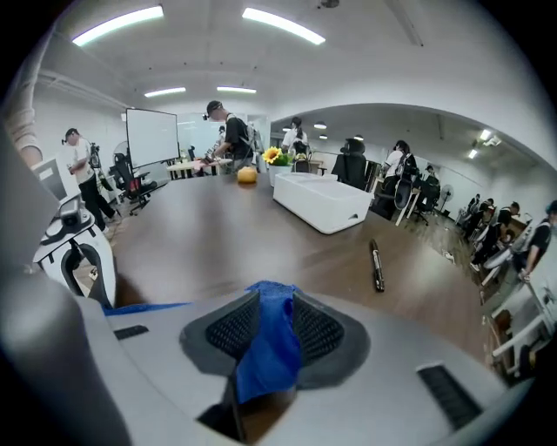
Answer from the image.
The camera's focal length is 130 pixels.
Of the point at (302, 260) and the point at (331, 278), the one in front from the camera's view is the point at (331, 278).
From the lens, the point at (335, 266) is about 8.4 inches away.
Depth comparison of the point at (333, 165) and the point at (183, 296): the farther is the point at (333, 165).
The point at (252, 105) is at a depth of 143.6 inches.
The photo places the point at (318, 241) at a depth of 10.6 inches.
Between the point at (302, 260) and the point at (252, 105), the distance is 220.5 inches.
